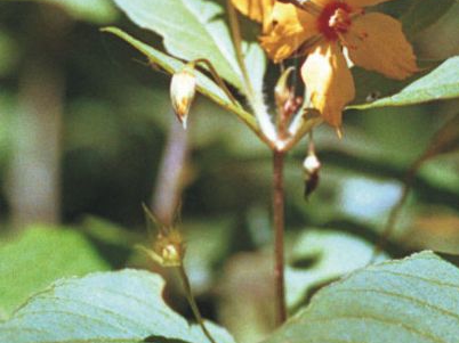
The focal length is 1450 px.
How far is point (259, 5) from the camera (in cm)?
18.4
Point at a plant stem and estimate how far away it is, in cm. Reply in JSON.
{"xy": [240, 58], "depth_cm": 18.5}
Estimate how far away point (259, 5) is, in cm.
18.4
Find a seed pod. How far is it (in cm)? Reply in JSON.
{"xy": [183, 91], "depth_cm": 16.6}
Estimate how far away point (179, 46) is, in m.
0.19
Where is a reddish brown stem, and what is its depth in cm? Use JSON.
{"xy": [278, 236], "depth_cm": 17.4}
